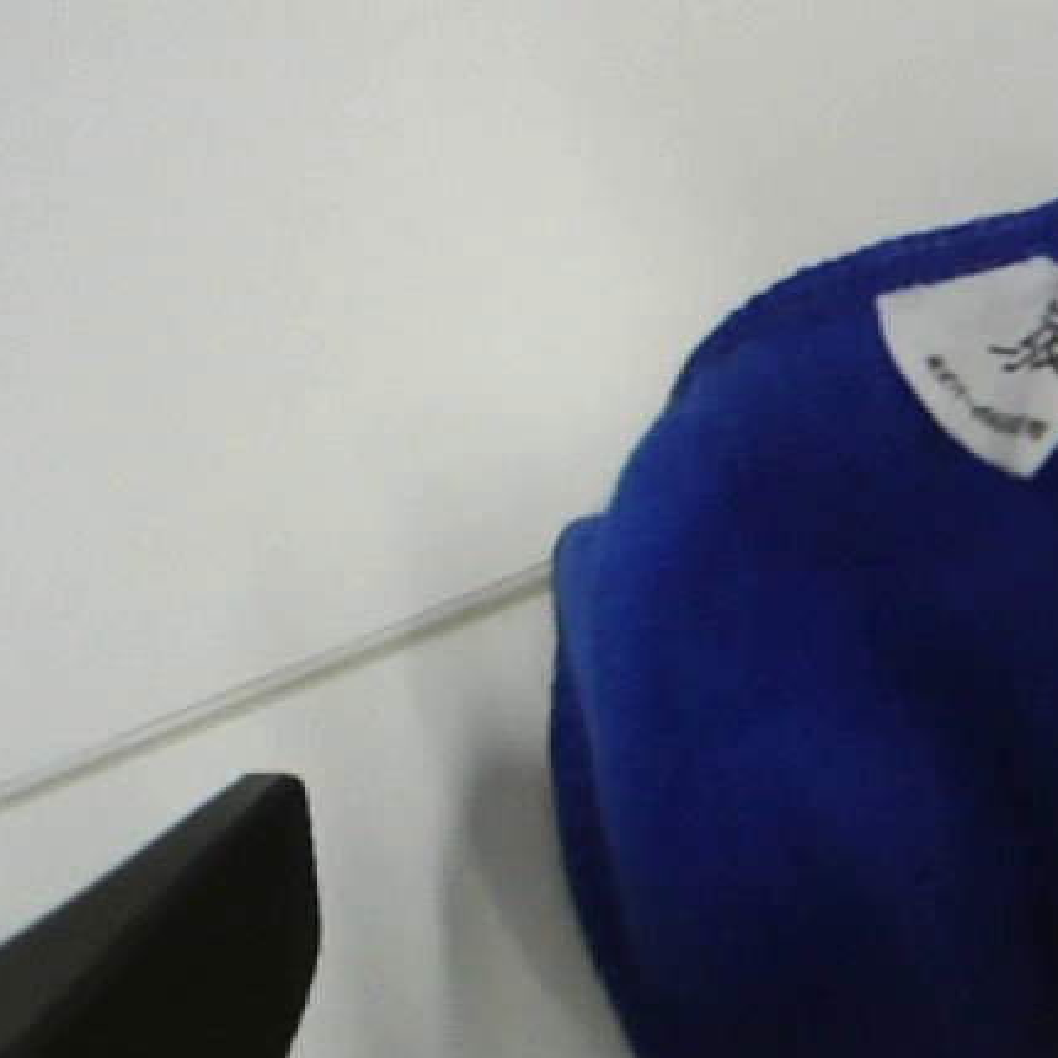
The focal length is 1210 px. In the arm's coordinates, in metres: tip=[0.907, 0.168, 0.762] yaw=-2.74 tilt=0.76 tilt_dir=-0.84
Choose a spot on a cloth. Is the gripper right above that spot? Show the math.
Cloth: pixel (946, 788)
Where the gripper would land: (725, 866)
Error right in the image ≈ 0.023 m
Error up in the image ≈ 0.009 m
Image right, in the arm's axes = (cos(yaw), sin(yaw)) = (cos(-2.74), sin(-2.74)) = (-0.920, -0.391)
Image up, in the arm's axes = (-sin(yaw), cos(yaw)) = (0.391, -0.920)
Move = error right × image right + error up × image up = 0.023 × (-0.920, -0.391) + 0.009 × (0.391, -0.920) = (-0.018, -0.017) m
Target = tip + move = (0.907, 0.168) + (-0.018, -0.017) = (0.889, 0.151) m
Distance to move = √((-0.018)² + (-0.017)²) = 0.025 m
Lined up (within 0.02 m)? 0.025 ≥ 0.02, so no
